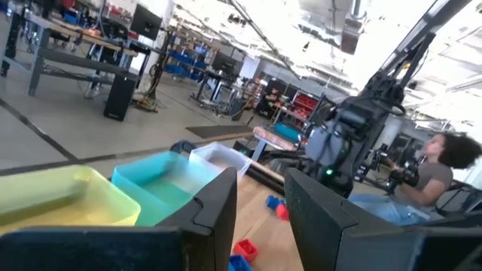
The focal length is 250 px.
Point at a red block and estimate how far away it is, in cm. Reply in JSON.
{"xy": [245, 248], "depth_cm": 40.6}
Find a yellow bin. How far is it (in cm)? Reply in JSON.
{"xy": [65, 196], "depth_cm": 34.3}
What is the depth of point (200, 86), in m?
5.73
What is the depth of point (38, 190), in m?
0.30
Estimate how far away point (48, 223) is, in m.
0.31
